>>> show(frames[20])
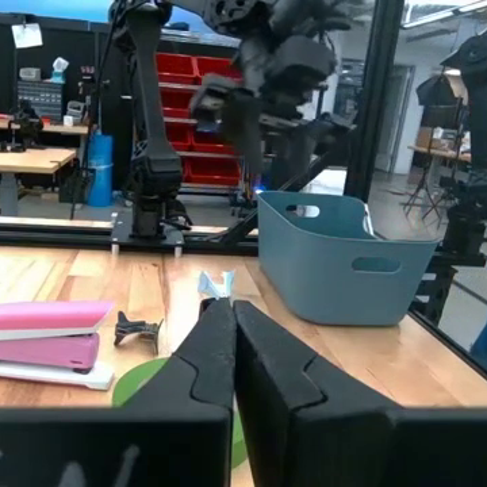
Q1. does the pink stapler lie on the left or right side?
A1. left

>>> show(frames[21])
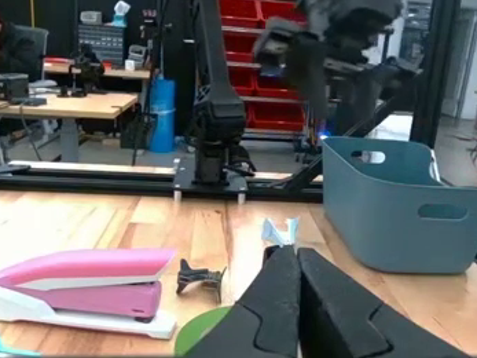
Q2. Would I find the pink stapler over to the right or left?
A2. left

